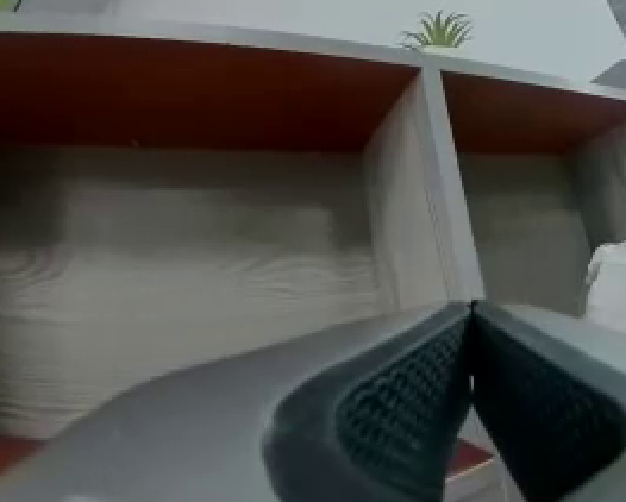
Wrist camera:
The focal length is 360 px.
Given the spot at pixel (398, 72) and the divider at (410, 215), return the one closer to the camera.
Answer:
The spot at pixel (398, 72)
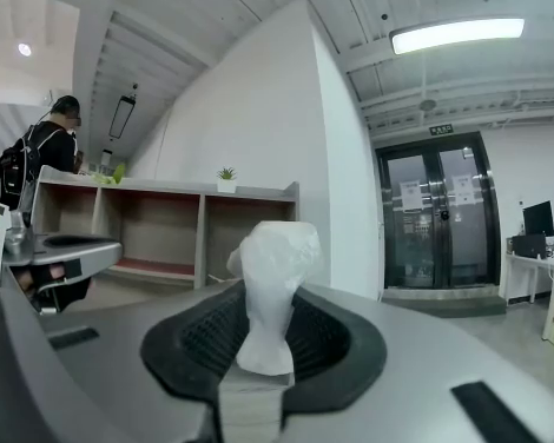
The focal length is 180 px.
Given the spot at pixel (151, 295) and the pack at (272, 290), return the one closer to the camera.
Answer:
The pack at (272, 290)
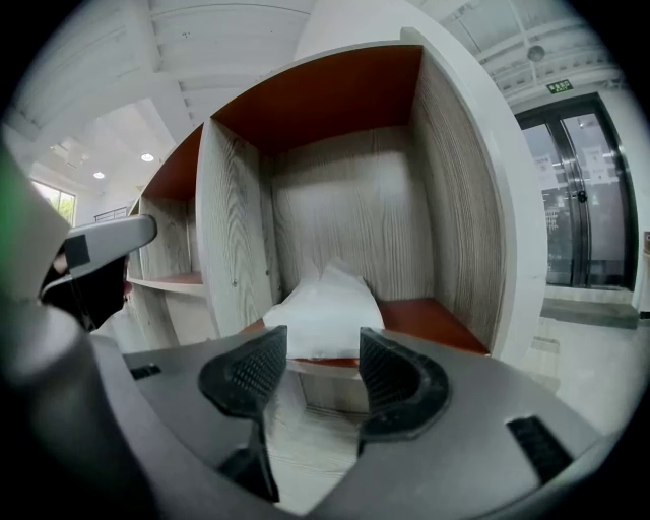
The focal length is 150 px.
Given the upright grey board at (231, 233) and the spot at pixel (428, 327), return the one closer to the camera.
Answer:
The spot at pixel (428, 327)
